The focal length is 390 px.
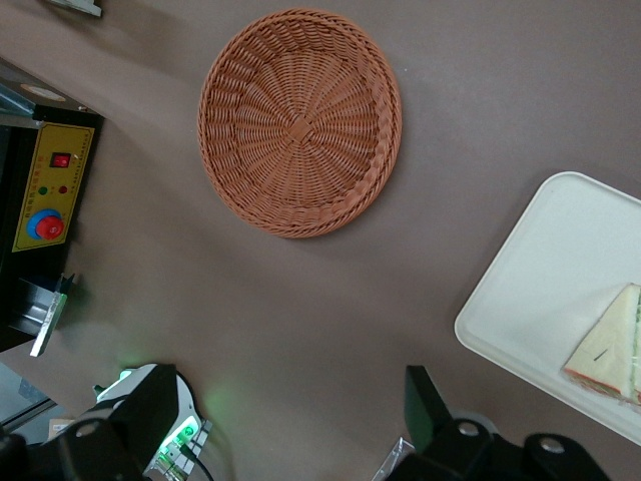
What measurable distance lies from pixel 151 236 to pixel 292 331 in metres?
0.303

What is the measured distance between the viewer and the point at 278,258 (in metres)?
0.618

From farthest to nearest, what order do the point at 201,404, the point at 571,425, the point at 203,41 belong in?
the point at 201,404
the point at 203,41
the point at 571,425

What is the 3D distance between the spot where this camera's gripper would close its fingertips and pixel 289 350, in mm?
495

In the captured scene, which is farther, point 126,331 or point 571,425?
point 126,331

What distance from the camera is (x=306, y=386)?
644 millimetres

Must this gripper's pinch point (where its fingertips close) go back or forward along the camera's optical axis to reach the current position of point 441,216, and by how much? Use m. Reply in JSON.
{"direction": "forward", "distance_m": 0.368}

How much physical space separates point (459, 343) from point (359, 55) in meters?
0.413

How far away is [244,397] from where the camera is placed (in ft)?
2.254

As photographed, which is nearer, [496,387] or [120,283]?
[496,387]

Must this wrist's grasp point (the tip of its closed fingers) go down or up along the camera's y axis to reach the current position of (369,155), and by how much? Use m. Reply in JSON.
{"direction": "up", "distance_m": 0.175}

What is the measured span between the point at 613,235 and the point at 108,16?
2.666 feet

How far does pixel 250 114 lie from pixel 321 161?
13.0 cm

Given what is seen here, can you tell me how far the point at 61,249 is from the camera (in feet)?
2.386

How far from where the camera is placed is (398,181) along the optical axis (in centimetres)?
54.0

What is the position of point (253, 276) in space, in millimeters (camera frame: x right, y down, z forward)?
(-114, 50, 638)

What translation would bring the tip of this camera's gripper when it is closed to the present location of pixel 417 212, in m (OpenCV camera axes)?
(0.143, -0.098, 0.376)

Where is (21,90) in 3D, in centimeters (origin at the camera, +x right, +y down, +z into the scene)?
(-45.7, -23.5, 58.6)

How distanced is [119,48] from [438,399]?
74.0 centimetres

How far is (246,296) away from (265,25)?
1.317 feet

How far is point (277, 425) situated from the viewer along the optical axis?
676 mm

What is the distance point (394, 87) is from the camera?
46.2 cm

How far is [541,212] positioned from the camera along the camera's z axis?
491 millimetres

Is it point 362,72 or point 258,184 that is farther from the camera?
point 258,184

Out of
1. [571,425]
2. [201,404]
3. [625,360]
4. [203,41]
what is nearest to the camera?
[625,360]

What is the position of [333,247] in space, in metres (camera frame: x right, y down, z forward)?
(0.015, 0.002, 0.586)

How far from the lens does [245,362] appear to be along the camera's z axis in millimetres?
673
